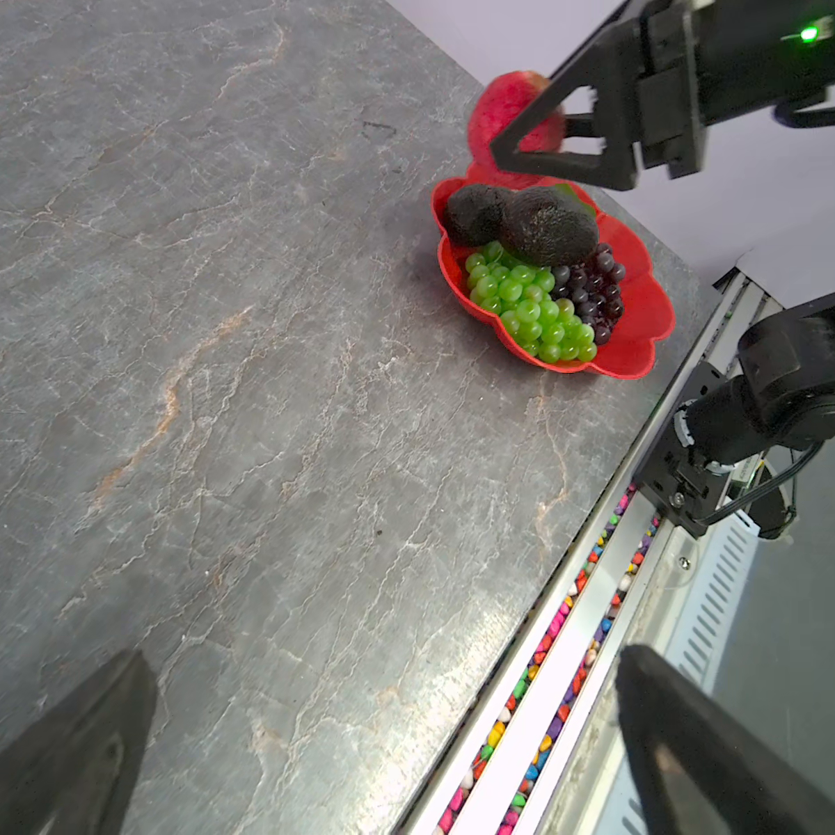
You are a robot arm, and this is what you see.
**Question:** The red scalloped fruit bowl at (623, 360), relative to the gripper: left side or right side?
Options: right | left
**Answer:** right

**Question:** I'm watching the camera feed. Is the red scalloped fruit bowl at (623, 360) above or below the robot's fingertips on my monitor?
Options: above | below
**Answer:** above

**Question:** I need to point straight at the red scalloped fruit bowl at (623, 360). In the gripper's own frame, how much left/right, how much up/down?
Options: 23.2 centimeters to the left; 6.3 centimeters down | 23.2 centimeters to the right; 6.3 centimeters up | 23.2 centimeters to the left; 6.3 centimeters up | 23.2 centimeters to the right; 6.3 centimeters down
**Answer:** 23.2 centimeters to the right; 6.3 centimeters down

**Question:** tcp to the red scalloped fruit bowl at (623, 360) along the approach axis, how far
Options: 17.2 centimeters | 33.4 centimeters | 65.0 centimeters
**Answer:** 33.4 centimeters

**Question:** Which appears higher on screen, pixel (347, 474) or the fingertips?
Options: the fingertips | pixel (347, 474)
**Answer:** pixel (347, 474)

